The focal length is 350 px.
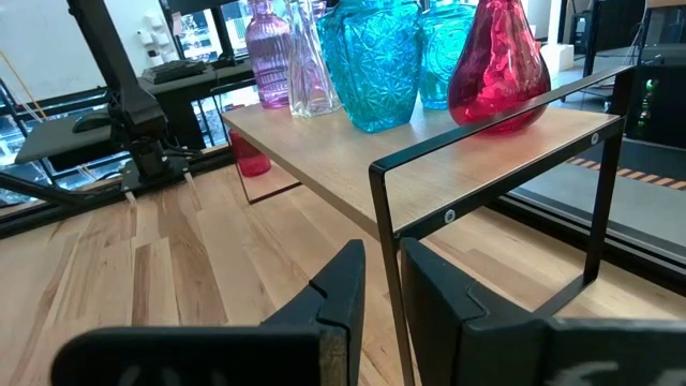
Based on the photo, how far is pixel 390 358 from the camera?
0.885 feet

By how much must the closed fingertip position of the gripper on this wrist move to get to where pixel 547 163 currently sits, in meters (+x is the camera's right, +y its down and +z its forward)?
(0.107, -0.037, 0.098)

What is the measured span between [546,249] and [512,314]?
1.105 ft

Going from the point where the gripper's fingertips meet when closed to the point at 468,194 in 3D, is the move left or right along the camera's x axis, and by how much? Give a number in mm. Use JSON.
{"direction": "right", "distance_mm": 51}

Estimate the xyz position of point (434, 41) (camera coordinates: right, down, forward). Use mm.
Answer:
(70, -127, 289)

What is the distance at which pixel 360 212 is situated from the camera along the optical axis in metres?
0.186

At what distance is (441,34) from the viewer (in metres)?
0.285

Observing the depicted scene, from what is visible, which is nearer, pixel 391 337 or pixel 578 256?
pixel 391 337

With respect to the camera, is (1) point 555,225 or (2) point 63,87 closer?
(1) point 555,225

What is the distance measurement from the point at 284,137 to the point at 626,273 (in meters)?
0.329

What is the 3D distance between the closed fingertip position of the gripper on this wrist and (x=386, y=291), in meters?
0.239

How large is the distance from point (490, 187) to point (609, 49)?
4.064 meters

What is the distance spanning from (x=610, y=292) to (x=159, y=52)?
332.0 centimetres

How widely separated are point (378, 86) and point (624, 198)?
2078mm

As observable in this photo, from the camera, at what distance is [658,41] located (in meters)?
2.369

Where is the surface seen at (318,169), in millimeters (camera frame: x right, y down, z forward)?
(-22, -17, 247)

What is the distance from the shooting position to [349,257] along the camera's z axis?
8.8 centimetres

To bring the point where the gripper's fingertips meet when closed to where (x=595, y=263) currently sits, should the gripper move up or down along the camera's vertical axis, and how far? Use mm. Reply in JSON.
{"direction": "down", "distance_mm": 40}

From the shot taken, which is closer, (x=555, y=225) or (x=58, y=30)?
(x=555, y=225)

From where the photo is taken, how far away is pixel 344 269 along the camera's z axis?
3.21 inches

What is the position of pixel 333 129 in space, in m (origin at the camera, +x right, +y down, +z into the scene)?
(-0.015, -0.061, 0.328)

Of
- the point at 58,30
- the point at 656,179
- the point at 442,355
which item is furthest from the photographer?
the point at 58,30

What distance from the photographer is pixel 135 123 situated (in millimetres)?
599

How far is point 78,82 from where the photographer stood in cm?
269.8

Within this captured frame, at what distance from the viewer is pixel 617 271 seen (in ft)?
1.003

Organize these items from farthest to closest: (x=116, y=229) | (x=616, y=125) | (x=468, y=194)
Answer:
(x=116, y=229) → (x=616, y=125) → (x=468, y=194)

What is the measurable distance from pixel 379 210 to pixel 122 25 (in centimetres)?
329.0
